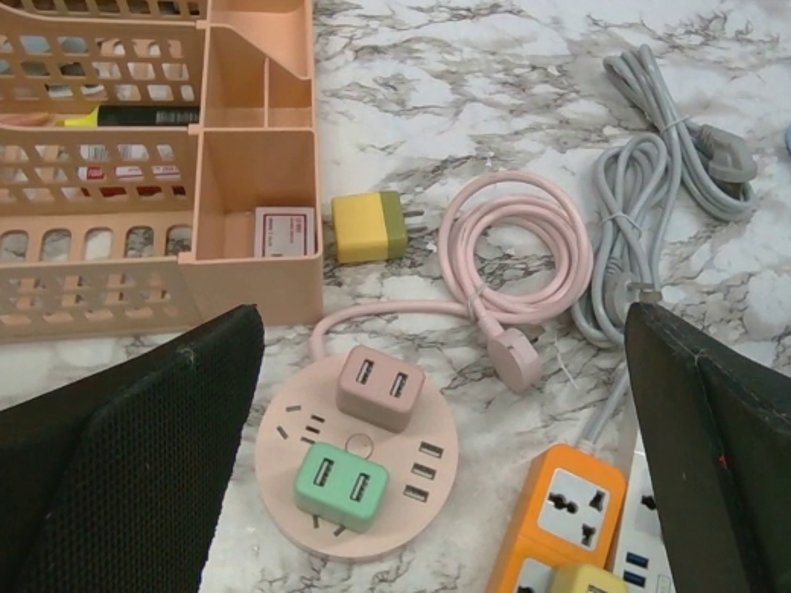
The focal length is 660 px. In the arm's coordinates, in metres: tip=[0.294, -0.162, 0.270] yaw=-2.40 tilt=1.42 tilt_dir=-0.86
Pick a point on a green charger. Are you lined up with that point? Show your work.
Green charger: pixel (343, 482)
Spot straight below the gripper: (379, 479)
Error right in the picture ≈ -0.017 m
Error up in the picture ≈ -0.002 m
Picture right, in the arm's axes = (cos(yaw), sin(yaw)) = (cos(-2.40), sin(-2.40)) = (-0.737, -0.675)
Picture up, in the arm's axes = (-sin(yaw), cos(yaw)) = (0.675, -0.737)
Move = error right × picture right + error up × picture up = -0.017 × (-0.737, -0.675) + (-0.002) × (0.675, -0.737) = (0.011, 0.013) m
Target = tip + move = (0.294, -0.162) + (0.011, 0.013) = (0.305, -0.149) m
Length of the move = √(0.011² + 0.013²) = 0.017 m
Lined up (within 0.02 m)? 0.017 < 0.02, so yes
